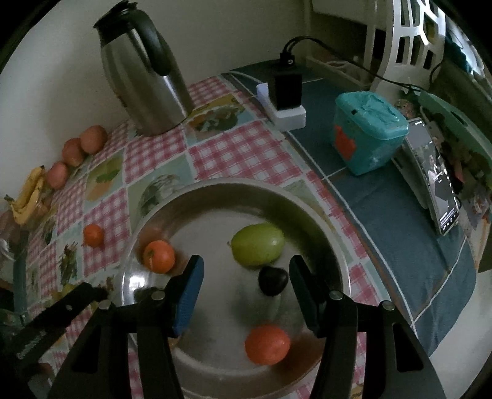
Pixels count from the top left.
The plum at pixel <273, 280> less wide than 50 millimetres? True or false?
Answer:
True
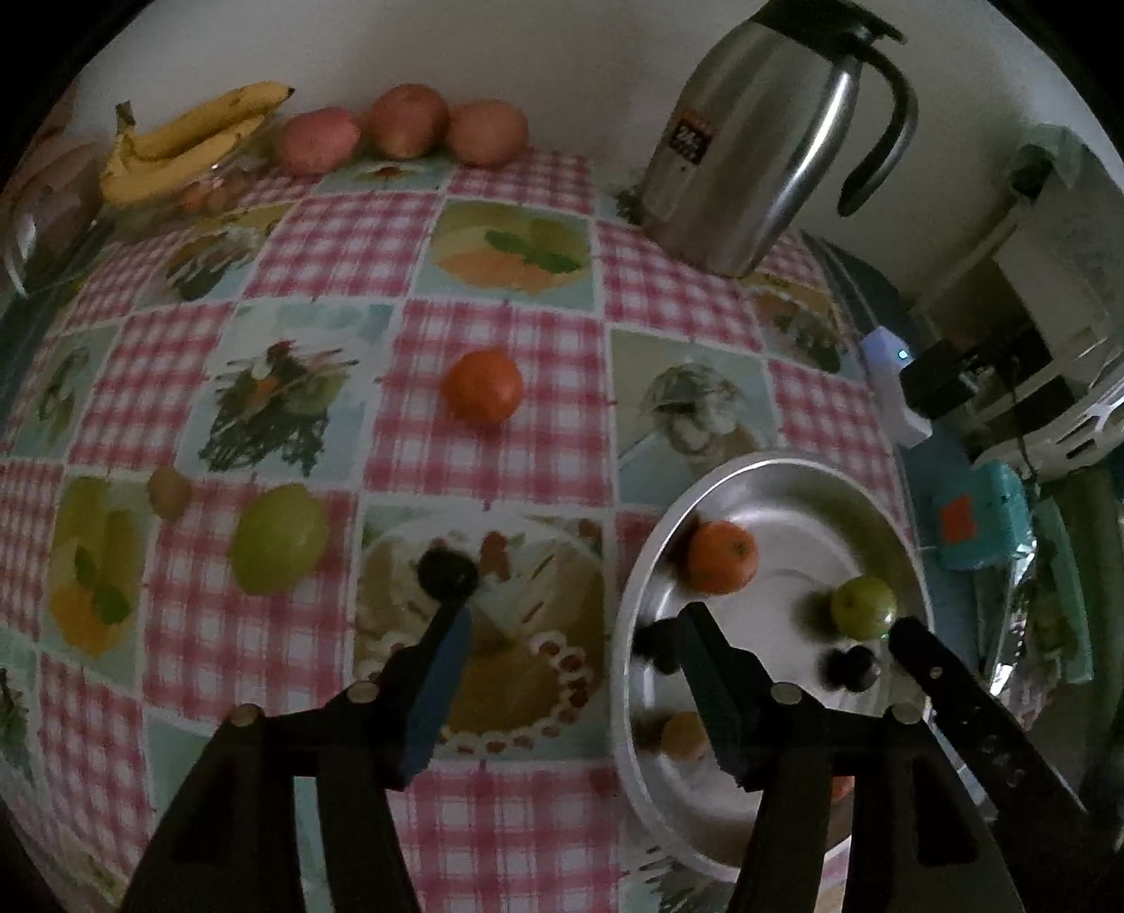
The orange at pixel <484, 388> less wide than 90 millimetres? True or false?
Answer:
True
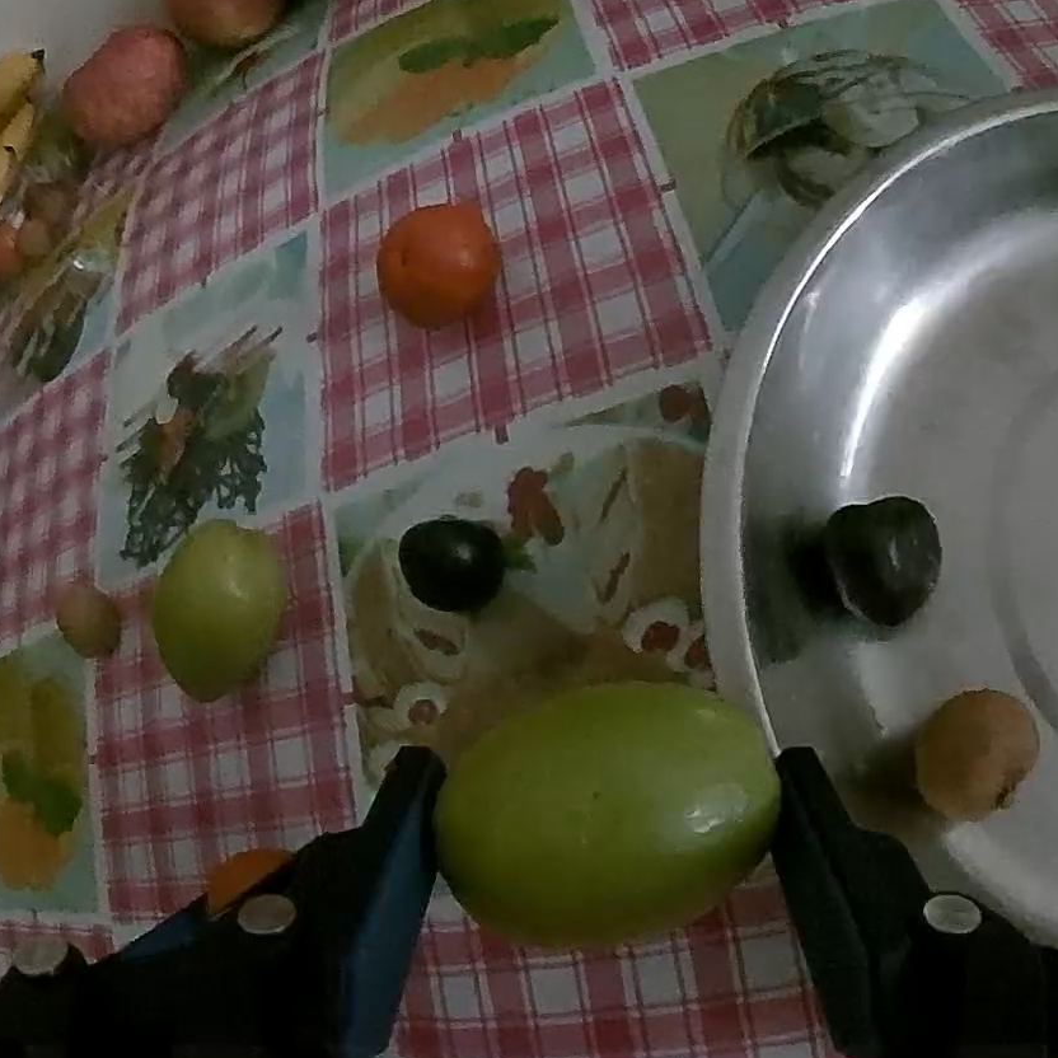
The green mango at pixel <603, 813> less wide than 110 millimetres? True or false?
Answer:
True
